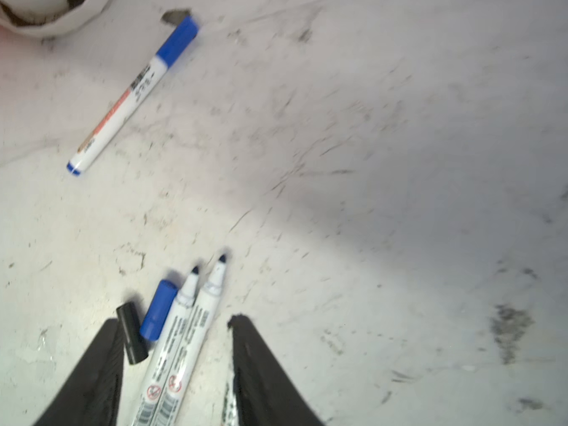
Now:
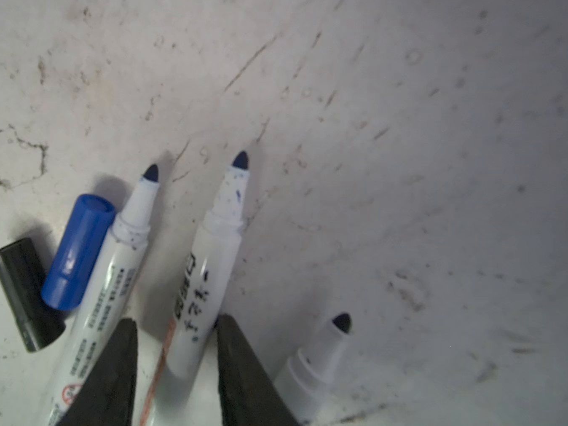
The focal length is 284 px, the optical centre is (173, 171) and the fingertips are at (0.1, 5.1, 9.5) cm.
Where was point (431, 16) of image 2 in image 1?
[320, 202]
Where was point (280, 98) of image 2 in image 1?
[255, 236]
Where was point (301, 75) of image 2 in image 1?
[264, 226]
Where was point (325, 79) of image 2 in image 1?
[275, 228]
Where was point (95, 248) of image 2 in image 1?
[168, 307]
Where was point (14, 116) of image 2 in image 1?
[130, 238]
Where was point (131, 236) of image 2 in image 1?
[185, 301]
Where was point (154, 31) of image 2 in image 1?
[196, 203]
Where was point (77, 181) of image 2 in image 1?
[159, 272]
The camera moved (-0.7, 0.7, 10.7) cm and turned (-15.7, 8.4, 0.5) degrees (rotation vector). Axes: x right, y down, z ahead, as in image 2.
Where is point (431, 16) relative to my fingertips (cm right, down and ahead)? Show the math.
Same point in image 1: (320, 202)
Lens distortion: small
Without the rotation = (320, 202) rotated by (15.7, -8.4, -0.5) degrees = (271, 123)
Disparity in x = 271 - 431 = -160 px
Pixels from centre = 271 - 173 = 98 px
Depth = (focal length * move right - pixels from centre * move ahead) / disparity = (284 * (-0.7) - 98 * 10.7) / (-160) = (-198.8 - 1048.6) / (-160) = -1247.4 / (-160) = 7.8 cm
Right of the camera ≈ 7.1 cm
Down from the camera ≈ -4.0 cm
From the fingertips = (right, down, depth) - fingertips = (7.1, -4.0, 7.8) - (0.1, 5.1, 9.5) = (7.0, -9.1, -1.7) cm
Between the fingers? no
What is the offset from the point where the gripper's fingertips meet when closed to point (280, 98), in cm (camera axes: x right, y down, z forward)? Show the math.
Same point in image 1: (255, 236)
Lens distortion: small
Without the rotation = (255, 236) rotated by (15.7, -8.4, -0.5) degrees = (210, 156)
Disparity in x = 210 - 280 = -70 px
Pixels from centre = 210 - 173 = 37 px
Depth = (focal length * move right - pixels from centre * move ahead) / disparity = (284 * (-0.7) - 37 * 10.7) / (-70) = (-198.8 - 395.9) / (-70) = -594.7 / (-70) = 8.5 cm
Right of the camera ≈ 3.2 cm
Down from the camera ≈ -2.0 cm
From the fingertips = (right, down, depth) - fingertips = (3.2, -2.0, 8.5) - (0.1, 5.1, 9.5) = (3.1, -7.1, -1.0) cm
Between the fingers? no
